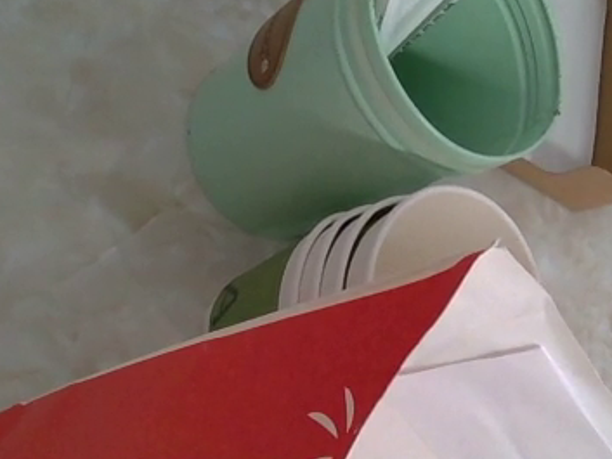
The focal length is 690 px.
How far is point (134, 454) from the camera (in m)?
0.143
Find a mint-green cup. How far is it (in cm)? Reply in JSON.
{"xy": [349, 125], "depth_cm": 26.3}
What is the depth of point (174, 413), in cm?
14.3
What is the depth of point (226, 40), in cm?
38.1
